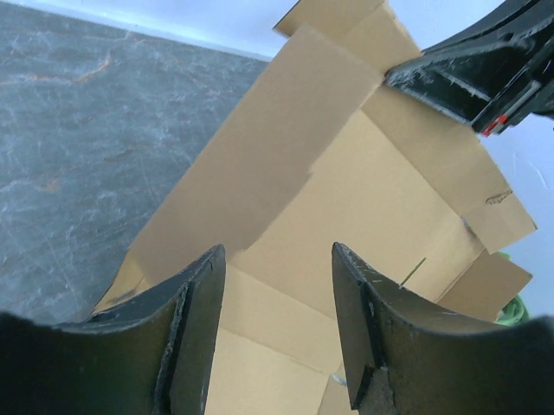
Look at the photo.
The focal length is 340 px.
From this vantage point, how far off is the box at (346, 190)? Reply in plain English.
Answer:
That's 30.6 centimeters.
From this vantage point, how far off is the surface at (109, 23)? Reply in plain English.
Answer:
That's 50.4 centimeters.
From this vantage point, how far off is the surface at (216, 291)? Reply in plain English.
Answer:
That's 12.7 centimeters.
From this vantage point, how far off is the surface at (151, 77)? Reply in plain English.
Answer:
That's 50.5 centimeters.
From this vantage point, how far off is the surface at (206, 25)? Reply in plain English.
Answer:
That's 58.4 centimeters.
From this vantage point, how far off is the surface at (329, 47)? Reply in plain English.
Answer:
That's 20.4 centimeters.
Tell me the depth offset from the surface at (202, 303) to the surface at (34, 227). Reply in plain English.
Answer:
The gap is 24.8 centimeters.
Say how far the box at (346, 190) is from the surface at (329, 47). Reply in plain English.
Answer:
I'd say 13.3 centimeters.
